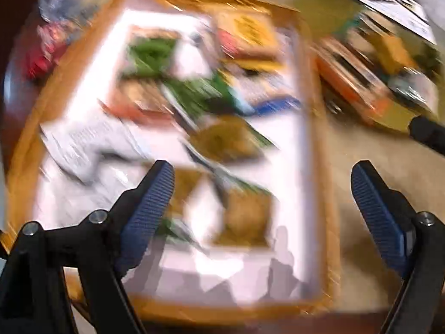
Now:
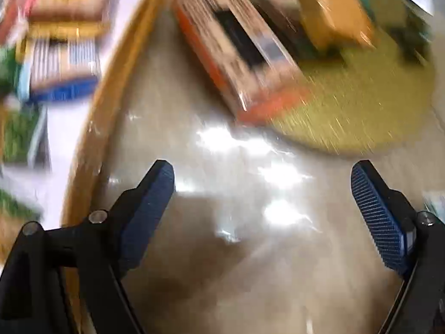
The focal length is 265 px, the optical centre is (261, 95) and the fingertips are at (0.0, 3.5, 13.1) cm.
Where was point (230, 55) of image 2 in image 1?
[354, 80]
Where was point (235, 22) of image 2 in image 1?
[346, 61]
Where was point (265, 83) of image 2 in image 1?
[375, 94]
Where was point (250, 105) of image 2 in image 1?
[371, 108]
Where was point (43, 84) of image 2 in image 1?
[258, 102]
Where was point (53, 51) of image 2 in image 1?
[254, 79]
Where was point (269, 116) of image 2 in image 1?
[380, 114]
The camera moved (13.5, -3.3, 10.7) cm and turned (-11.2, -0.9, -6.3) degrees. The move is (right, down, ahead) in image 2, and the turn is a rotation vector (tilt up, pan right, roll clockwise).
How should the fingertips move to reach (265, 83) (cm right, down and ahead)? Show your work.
Same point in image 1: (375, 94)
Lens distortion: too large to triangulate
Estimated depth ~ 17.2 cm
Right of the camera = (x - centre x) * depth / focal length = (265 - 261) * 17.2 / 265 = 0.3 cm
Down from the camera = (y - centre y) * depth / focal length = (83 - 95) * 17.2 / 265 = -0.8 cm
Offset = (right, down, depth) - fingertips = (0.3, -0.8, 17.2) - (0.0, 3.5, 13.1) = (0.3, -4.3, 4.1) cm
Is that point where the fingertips would close? no
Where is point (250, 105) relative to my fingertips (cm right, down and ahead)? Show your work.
Same point in image 1: (371, 108)
Lens distortion: too large to triangulate
Estimated depth ~ 16.7 cm
Right of the camera = (x - centre x) * depth / focal length = (250 - 261) * 16.7 / 265 = -0.7 cm
Down from the camera = (y - centre y) * depth / focal length = (105 - 95) * 16.7 / 265 = 0.6 cm
Offset = (right, down, depth) - fingertips = (-0.7, 0.6, 16.7) - (0.0, 3.5, 13.1) = (-0.7, -2.9, 3.6) cm
Is that point where the fingertips would close? no
